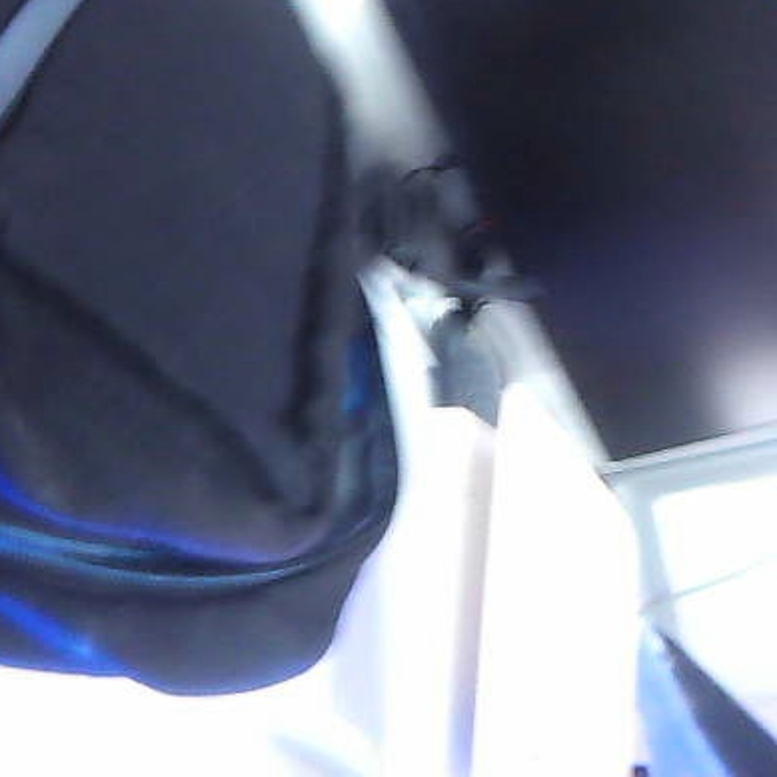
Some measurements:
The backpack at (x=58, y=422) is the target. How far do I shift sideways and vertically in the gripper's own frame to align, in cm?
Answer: left 5.7, down 3.2
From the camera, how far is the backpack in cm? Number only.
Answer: 18.4
